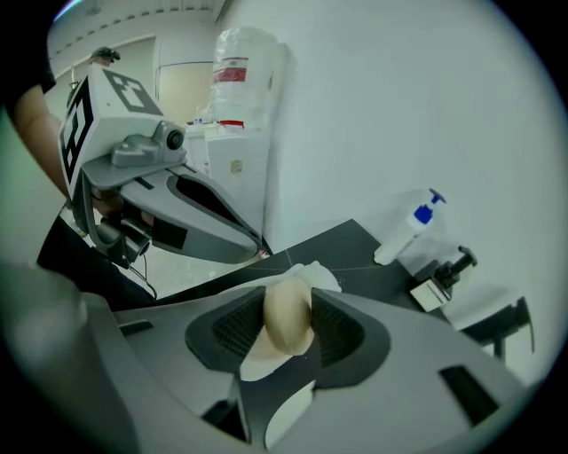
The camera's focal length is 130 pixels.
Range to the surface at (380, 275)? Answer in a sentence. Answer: From the viewpoint of this photo, the surface at (380, 275) is 22.1 cm away.
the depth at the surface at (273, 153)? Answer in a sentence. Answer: The surface at (273, 153) sits 59.6 cm from the camera.
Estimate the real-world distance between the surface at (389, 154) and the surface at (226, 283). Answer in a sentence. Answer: The surface at (226, 283) lies at a distance from the surface at (389, 154) of about 38.8 cm.
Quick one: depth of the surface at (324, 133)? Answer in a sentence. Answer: The range from the camera to the surface at (324, 133) is 34.1 cm.
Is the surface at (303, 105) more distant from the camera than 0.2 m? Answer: yes
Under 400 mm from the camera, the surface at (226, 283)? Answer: yes
